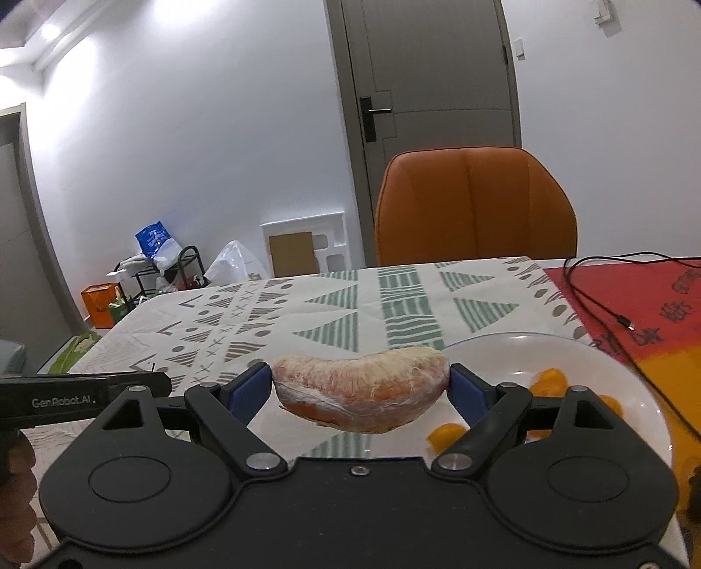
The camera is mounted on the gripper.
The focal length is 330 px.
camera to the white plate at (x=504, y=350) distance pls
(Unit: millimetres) 237 millimeters
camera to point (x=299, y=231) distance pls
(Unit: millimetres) 1628 millimeters
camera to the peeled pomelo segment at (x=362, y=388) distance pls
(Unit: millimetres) 105 millimeters
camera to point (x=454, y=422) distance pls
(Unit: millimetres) 210 millimeters
